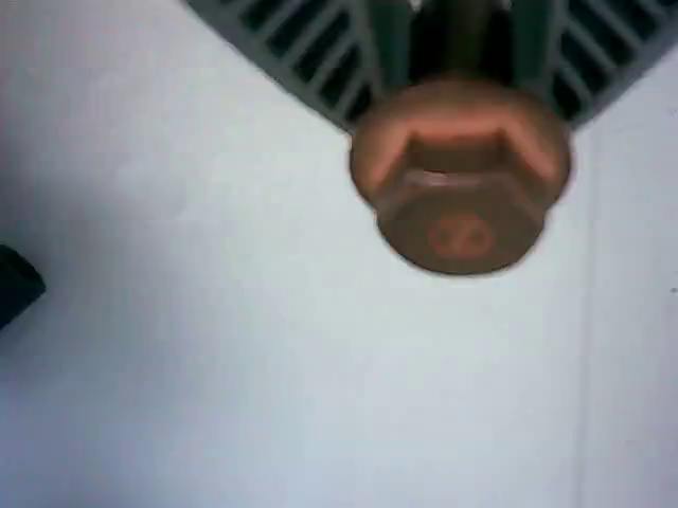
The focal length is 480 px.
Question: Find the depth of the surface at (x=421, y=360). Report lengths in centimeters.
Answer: 29 centimetres

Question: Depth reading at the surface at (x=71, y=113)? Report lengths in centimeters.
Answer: 29 centimetres

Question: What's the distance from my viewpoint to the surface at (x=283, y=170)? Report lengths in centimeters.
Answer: 29 centimetres

